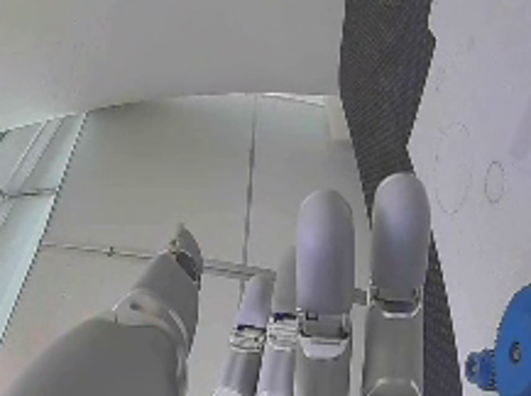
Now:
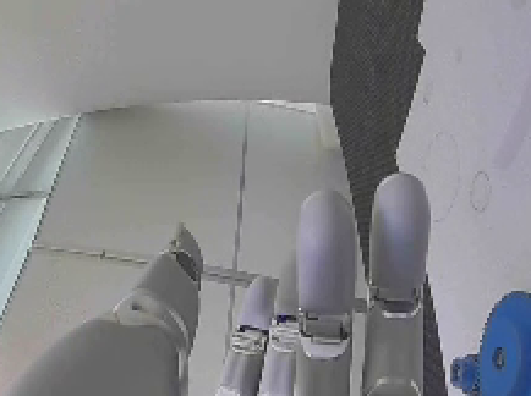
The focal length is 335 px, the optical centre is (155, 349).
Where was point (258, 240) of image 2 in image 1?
[267, 234]
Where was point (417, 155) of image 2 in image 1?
[430, 145]
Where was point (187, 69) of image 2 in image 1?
[193, 63]
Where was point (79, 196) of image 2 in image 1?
[87, 193]
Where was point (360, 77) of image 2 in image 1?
[370, 67]
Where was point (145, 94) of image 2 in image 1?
[152, 89]
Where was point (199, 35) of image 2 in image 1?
[205, 28]
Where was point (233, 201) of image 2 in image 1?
[242, 195]
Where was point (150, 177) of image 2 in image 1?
[158, 172]
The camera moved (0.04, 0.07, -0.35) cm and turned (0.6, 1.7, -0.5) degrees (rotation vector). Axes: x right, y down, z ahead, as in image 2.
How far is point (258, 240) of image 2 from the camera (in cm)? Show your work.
Same point in image 1: (267, 234)
Lens distortion: too large to triangulate
Estimated depth ~ 119.4 cm
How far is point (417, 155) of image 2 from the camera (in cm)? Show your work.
Same point in image 1: (430, 145)
Lens distortion: too large to triangulate
Estimated depth ~ 22.9 cm
